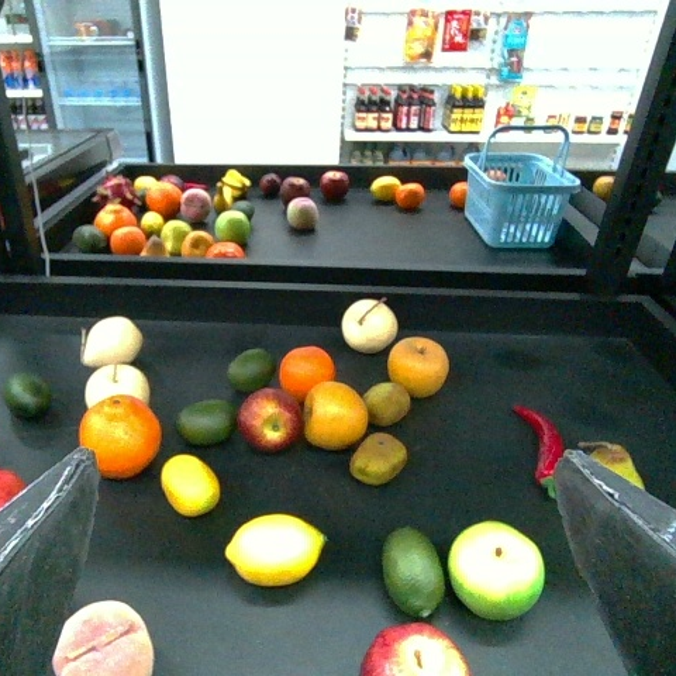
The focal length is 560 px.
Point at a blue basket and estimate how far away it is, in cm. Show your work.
Pixel: (518, 196)
Edge pixels: (469, 188), (579, 188)
Apparent size = 579 − 469 = 110 px
True size ≈ 28.3 cm
Distance from the camera = focal length × true size / apparent size = 560 × 28.3 / 110 = 144.1 cm
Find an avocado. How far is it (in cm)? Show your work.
Pixel: (411, 571)
Edge pixels: (383, 583), (441, 563)
Apparent size = √((441 − 383)² + (583 − 563)²) = 61 px
True size ≈ 5.9 cm
Distance from the camera = focal length × true size / apparent size = 560 × 5.9 / 61 = 54.2 cm
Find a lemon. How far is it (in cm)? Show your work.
Pixel: (276, 549)
Edge pixels: (240, 527), (309, 573)
Apparent size = √((309 − 240)² + (573 − 527)²) = 83 px
True size ≈ 8.0 cm
Distance from the camera = focal length × true size / apparent size = 560 × 8.0 / 83 = 54.0 cm
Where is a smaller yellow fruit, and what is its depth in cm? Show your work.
Pixel: (189, 485)
Edge pixels: (165, 462), (212, 509)
Apparent size = √((212 − 165)² + (509 − 462)²) = 66 px
True size ≈ 7.7 cm
Distance from the camera = focal length × true size / apparent size = 560 × 7.7 / 66 = 65.3 cm
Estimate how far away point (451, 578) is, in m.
0.536
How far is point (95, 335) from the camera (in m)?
0.863
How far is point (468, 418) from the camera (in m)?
0.790
